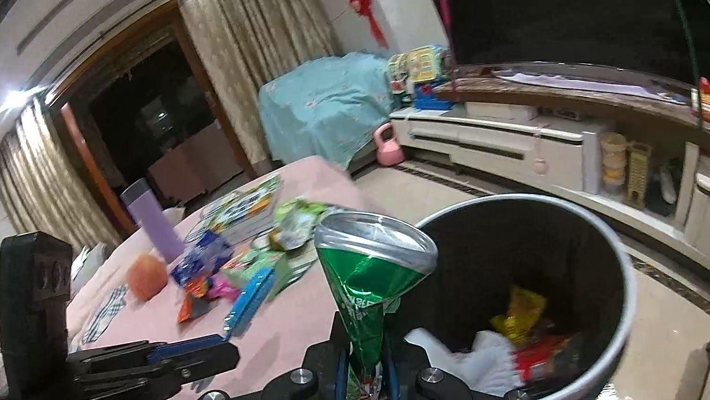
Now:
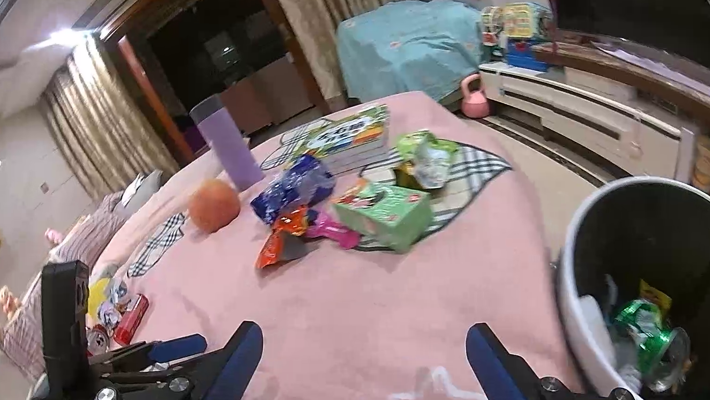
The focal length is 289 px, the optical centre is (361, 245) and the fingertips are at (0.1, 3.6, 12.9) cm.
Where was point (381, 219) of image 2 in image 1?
[251, 279]
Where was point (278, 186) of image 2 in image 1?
[188, 258]
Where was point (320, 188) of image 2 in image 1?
[219, 258]
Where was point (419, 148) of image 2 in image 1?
[288, 216]
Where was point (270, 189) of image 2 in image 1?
[183, 261]
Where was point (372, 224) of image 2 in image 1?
[246, 282]
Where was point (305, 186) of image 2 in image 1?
[207, 257]
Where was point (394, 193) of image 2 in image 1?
[263, 256]
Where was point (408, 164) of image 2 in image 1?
[276, 231]
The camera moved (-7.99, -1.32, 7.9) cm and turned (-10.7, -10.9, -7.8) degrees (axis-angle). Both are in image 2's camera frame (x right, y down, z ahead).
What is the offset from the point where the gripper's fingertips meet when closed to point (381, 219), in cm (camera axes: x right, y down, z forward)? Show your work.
In image 1: (251, 279)
Lens distortion: too large to triangulate
Depth by eye: about 23.5 cm
Right of the camera = (x - centre x) * depth / focal length = (381 - 361) * 23.5 / 289 = 1.6 cm
Down from the camera = (y - centre y) * depth / focal length = (219 - 245) * 23.5 / 289 = -2.1 cm
From the fingertips = (right, down, depth) - fingertips = (1.6, -2.1, 23.5) - (0.1, 3.6, 12.9) = (1.5, -5.7, 10.6) cm
Between the fingers? no
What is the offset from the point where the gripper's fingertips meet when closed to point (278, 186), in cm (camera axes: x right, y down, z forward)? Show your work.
In image 1: (188, 258)
Lens distortion: too large to triangulate
Depth by eye: about 33.3 cm
Right of the camera: about -10.0 cm
Down from the camera: about -7.1 cm
From the fingertips = (right, down, depth) - fingertips = (-10.0, -7.1, 33.3) - (0.1, 3.6, 12.9) = (-10.1, -10.7, 20.4) cm
Between the fingers? no
